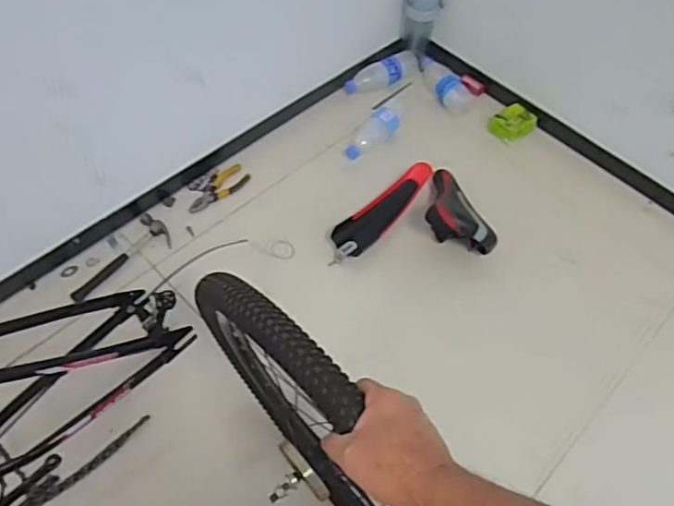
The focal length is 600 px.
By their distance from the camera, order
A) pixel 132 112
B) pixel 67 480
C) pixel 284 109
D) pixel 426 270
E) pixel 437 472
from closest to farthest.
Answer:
pixel 437 472, pixel 67 480, pixel 132 112, pixel 426 270, pixel 284 109

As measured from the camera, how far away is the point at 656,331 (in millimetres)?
1229

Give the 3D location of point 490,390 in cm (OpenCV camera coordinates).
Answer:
(30.7, 27.3, 119.7)

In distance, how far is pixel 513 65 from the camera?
1480mm

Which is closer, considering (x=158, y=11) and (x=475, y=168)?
(x=158, y=11)

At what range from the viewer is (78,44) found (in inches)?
40.50

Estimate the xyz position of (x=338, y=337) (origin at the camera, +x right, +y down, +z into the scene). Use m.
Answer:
(0.003, 0.167, 1.190)

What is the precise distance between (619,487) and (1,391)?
1097 mm

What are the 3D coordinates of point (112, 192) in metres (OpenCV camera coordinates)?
(-0.440, -0.119, 1.172)

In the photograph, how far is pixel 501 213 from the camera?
130.4 cm

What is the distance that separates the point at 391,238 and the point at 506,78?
1.915 feet

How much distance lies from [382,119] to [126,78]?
56.1 cm

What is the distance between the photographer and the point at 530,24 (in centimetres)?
139.9

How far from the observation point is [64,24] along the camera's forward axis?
1.004 metres

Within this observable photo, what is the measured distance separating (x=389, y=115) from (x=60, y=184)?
0.712 metres

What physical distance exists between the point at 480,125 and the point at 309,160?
0.427 m

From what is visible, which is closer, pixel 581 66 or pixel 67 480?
pixel 67 480

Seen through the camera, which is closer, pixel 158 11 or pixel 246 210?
pixel 158 11

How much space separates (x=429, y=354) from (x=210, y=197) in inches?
22.39

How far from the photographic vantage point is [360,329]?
3.963 ft

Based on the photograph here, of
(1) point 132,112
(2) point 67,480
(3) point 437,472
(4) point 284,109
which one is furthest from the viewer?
(4) point 284,109

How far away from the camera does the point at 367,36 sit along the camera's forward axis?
1453 mm

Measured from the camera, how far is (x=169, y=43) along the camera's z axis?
110.7 cm
